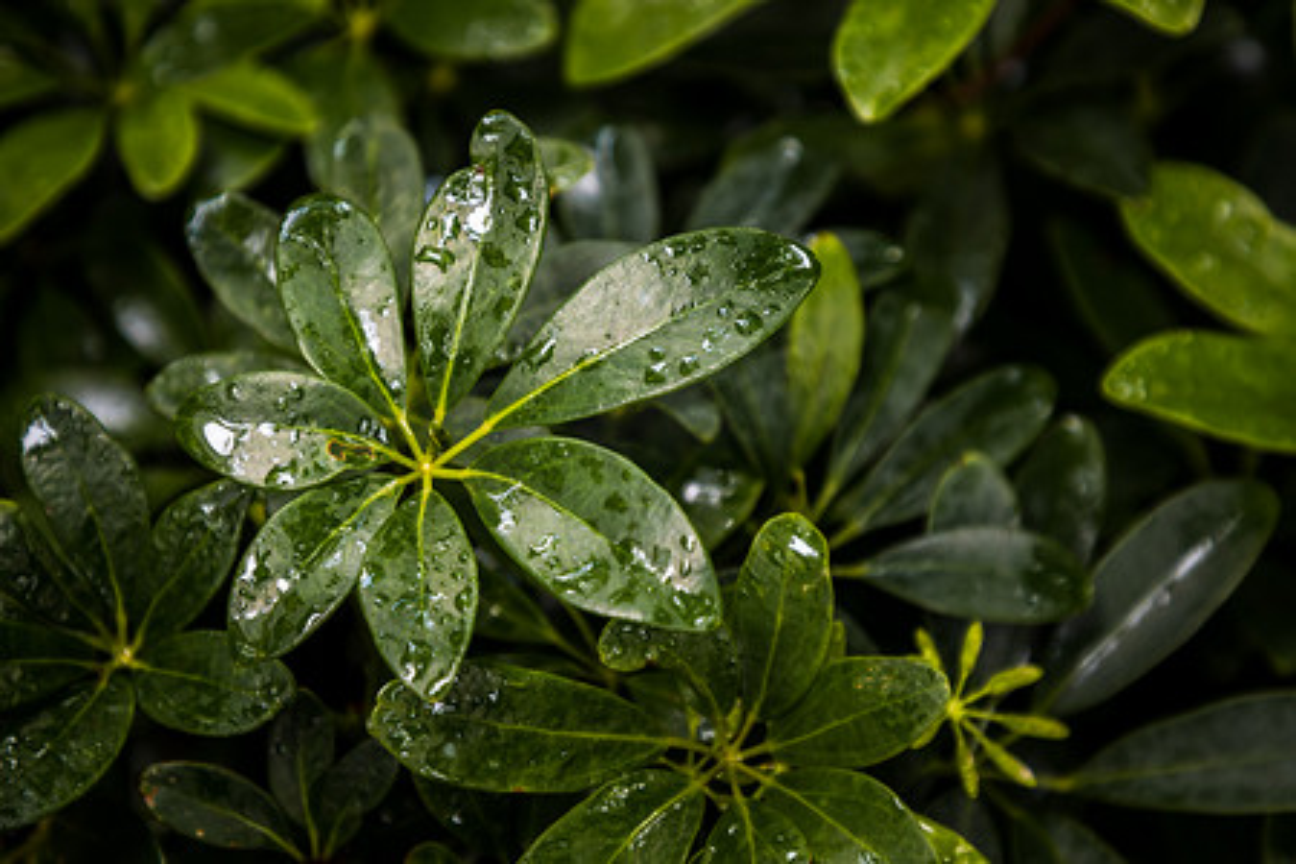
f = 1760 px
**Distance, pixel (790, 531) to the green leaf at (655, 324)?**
64 mm.

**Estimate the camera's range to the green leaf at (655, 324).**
449 mm.

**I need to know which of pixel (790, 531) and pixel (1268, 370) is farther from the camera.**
Pixel (1268, 370).

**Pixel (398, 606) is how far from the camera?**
429 mm.

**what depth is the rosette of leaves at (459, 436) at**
481 mm.

